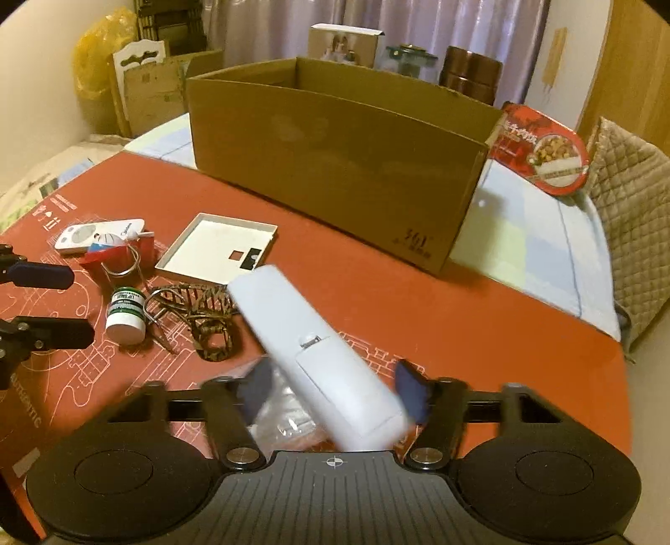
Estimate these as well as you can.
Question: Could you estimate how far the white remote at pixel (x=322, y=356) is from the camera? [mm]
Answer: 153

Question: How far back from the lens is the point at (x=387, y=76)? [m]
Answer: 0.355

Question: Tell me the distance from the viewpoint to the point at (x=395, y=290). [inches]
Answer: 10.3

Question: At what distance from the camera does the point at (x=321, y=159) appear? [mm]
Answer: 259

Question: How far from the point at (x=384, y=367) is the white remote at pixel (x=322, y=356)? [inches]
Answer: 2.9

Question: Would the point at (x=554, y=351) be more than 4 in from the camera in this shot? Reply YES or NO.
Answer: YES

